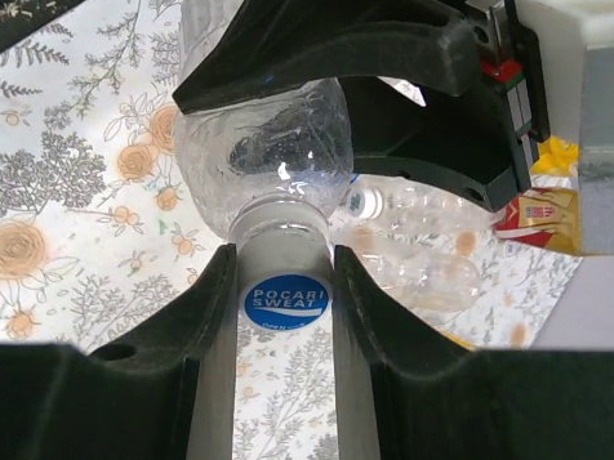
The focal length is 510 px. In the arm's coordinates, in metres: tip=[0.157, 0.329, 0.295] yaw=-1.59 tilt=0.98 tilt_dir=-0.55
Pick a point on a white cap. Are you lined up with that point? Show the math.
White cap: at (284, 251)
Going straight down, the gripper lands at: (289, 257)
Error right in the picture ≈ -0.005 m
Error up in the picture ≈ 0.004 m
Picture right, in the arm's axes = (cos(yaw), sin(yaw)) = (cos(-1.59), sin(-1.59)) = (-0.019, -1.000)
Picture up, in the arm's axes = (-sin(yaw), cos(yaw)) = (1.000, -0.019)
Move = error right × picture right + error up × picture up = -0.005 × (-0.019, -1.000) + 0.004 × (1.000, -0.019) = (0.004, 0.005) m
Target = tip + move = (0.157, 0.329) + (0.004, 0.005) = (0.161, 0.334) m
Distance to move = √(0.004² + 0.005²) = 0.006 m
Lined up (within 0.02 m)? 0.006 < 0.02, so yes
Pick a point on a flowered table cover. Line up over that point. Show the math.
Flowered table cover: at (40, 219)
Going straight down, the gripper lands at: (289, 257)
Error right in the picture ≈ -0.018 m
Error up in the picture ≈ -0.015 m, after correcting for the viewing angle (in raw pixels, the point is above the landing spot)
Picture right, in the arm's axes = (cos(yaw), sin(yaw)) = (cos(-1.59), sin(-1.59)) = (-0.019, -1.000)
Picture up, in the arm's axes = (-sin(yaw), cos(yaw)) = (1.000, -0.019)
Move = error right × picture right + error up × picture up = -0.018 × (-0.019, -1.000) + (-0.015) × (1.000, -0.019) = (-0.015, 0.018) m
Target = tip + move = (0.157, 0.329) + (-0.015, 0.018) = (0.142, 0.347) m
Distance to move = √((-0.015)² + 0.018²) = 0.023 m
Lined up before the move (within 0.02 m)? 0.023 ≥ 0.02, so no
